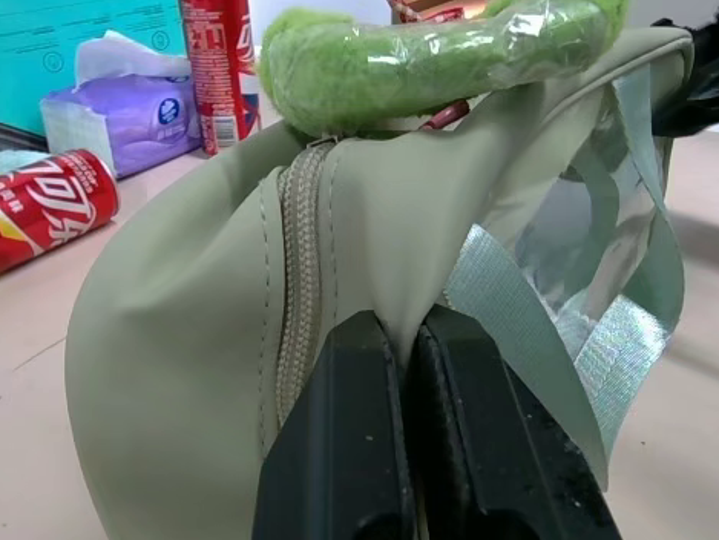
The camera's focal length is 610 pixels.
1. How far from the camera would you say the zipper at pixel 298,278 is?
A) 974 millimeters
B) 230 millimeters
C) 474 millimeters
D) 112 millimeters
D
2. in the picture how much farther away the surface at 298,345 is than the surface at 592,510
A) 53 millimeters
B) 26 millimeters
A
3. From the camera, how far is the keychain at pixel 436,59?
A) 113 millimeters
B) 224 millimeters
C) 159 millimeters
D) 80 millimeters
A
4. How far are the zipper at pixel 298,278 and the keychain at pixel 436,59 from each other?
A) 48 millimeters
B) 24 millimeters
A
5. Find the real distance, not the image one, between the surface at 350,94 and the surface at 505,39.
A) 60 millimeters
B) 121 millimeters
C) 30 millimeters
C
